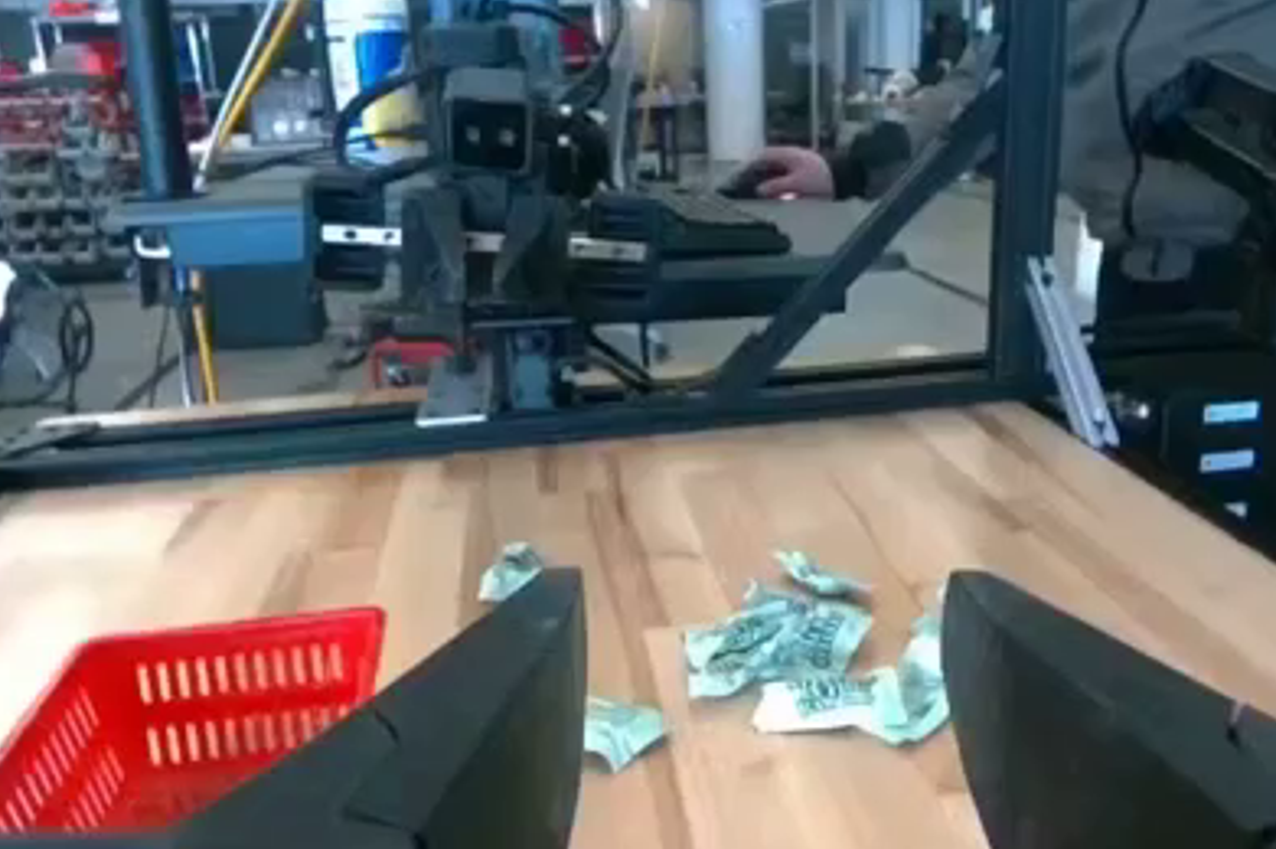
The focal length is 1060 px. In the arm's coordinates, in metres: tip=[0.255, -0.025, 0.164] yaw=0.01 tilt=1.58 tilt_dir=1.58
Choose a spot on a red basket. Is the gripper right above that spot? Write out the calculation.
Red basket: at (174, 713)
Going straight down, the gripper lands: below the image
Offset right in the image ≈ -0.182 m
Offset up in the image ≈ 0.201 m
Image right, in the arm's axes = (cos(yaw), sin(yaw)) = (cos(0.01), sin(0.01)) = (1.000, 0.010)
Image up, in the arm's axes = (-sin(yaw), cos(yaw)) = (-0.010, 1.000)
Move = offset right × image right + offset up × image up = -0.182 × (1.000, 0.010) + 0.201 × (-0.010, 1.000) = (-0.184, 0.199) m
New position = tip + move = (0.255, -0.025) + (-0.184, 0.199) = (0.071, 0.174) m
Length of the move = √((-0.184)² + 0.199²) = 0.271 m
Lined up (within 0.02 m)? 0.271 ≥ 0.02, so no
